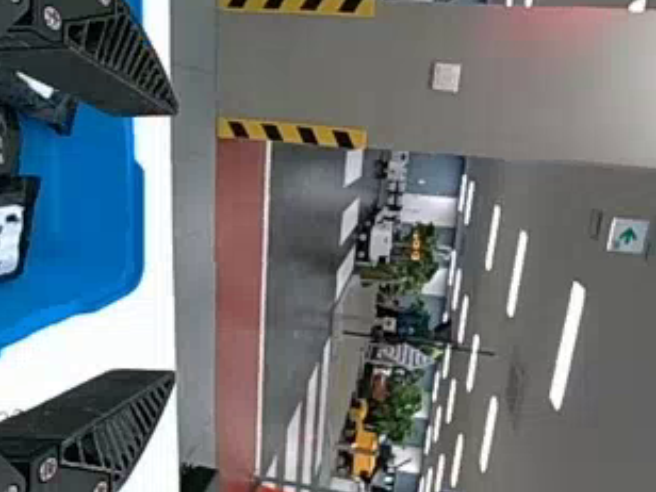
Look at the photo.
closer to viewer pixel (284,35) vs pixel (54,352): Pixel (54,352)
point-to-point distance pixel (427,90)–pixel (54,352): 2.08 metres
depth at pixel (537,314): 5.52 metres
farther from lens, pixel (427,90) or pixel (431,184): Pixel (431,184)
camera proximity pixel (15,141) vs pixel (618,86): Pixel (15,141)
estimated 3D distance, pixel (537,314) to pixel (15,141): 5.94 metres
